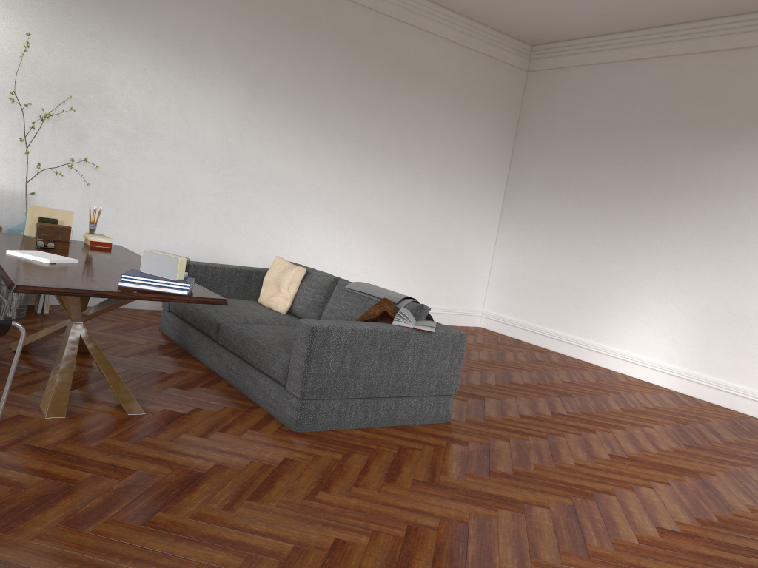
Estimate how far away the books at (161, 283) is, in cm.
351.4
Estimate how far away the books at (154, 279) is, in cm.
351.2
